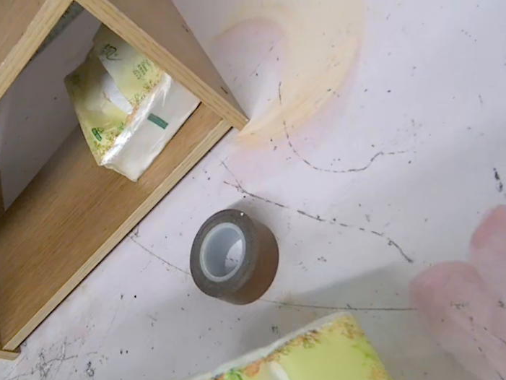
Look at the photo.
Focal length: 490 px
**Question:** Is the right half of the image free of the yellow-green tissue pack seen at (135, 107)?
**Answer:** Yes.

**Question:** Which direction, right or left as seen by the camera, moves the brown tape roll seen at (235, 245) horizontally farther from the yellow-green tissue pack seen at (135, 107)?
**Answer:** Right.

